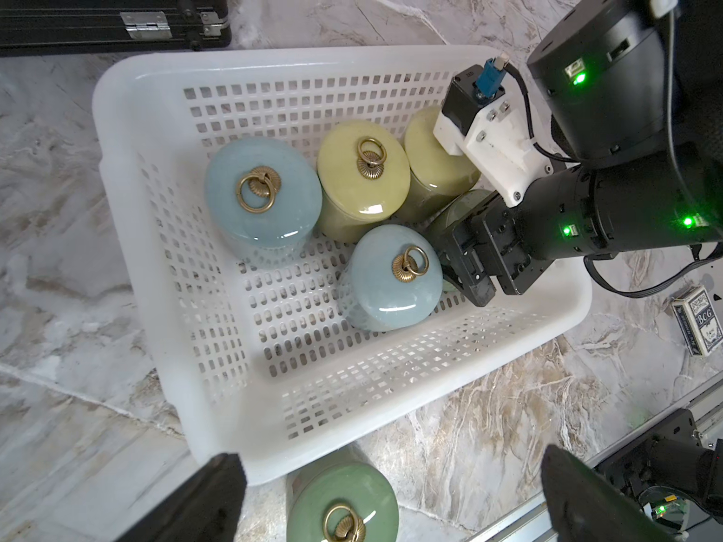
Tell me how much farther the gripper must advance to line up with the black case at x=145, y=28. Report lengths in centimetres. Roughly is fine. Roughly 28 centimetres ahead of the tips.
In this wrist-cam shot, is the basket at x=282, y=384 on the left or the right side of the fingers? Looks like left.
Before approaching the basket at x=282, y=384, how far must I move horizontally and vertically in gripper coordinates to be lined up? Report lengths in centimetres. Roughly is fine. Aligning the claw with the basket at x=282, y=384 in the end effector's frame takes 10 centimetres to the left and 12 centimetres down.
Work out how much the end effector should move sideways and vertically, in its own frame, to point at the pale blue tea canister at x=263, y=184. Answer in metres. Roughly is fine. It's 0.09 metres to the left and 0.05 metres up.
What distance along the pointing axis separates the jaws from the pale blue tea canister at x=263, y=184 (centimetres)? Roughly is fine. Something like 16 centimetres.
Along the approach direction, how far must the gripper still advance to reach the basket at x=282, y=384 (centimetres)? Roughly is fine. The basket at x=282, y=384 is 16 centimetres ahead.
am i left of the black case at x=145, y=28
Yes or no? no
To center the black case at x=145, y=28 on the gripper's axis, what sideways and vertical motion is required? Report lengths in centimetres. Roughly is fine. The alignment correction needed for the black case at x=145, y=28 in the gripper's frame is 21 centimetres to the left and 16 centimetres up.
